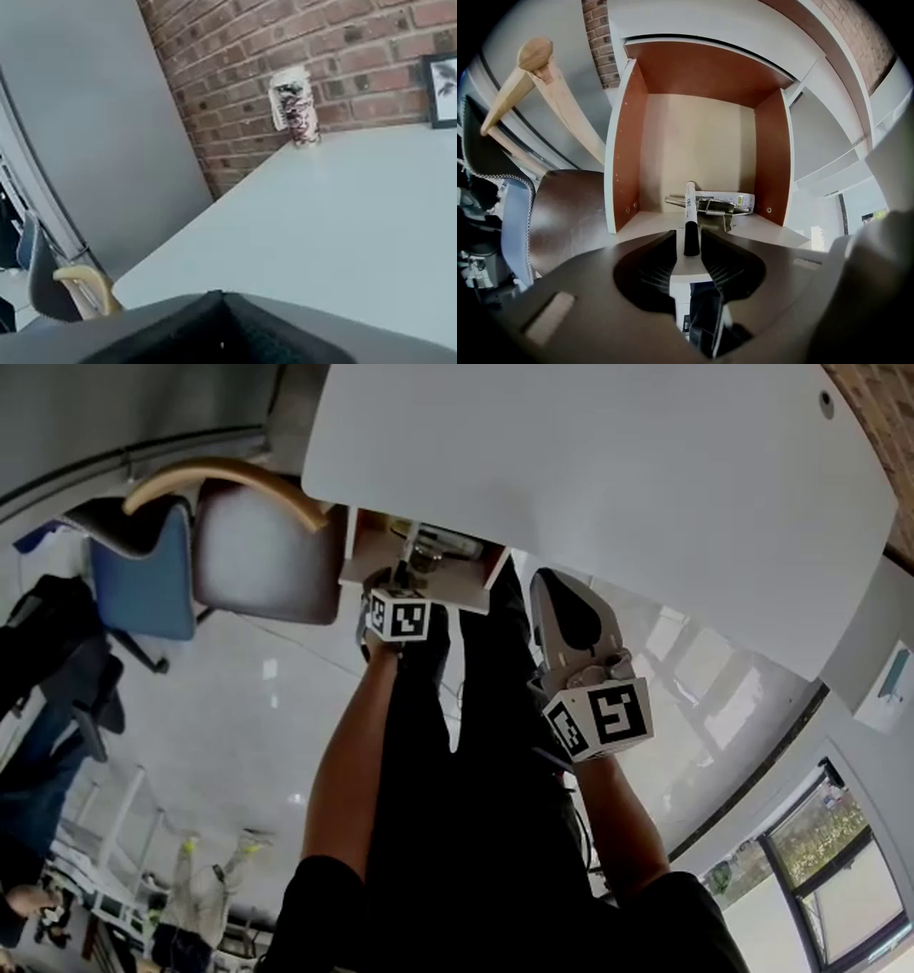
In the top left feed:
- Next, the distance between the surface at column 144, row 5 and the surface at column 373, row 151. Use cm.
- 89.7 centimeters
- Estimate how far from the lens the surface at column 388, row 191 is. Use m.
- 0.318 meters
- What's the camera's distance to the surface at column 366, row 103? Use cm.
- 53.9 centimeters
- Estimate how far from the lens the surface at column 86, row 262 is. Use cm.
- 61.6 centimeters
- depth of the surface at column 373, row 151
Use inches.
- 17.5 inches
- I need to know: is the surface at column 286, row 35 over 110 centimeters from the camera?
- no
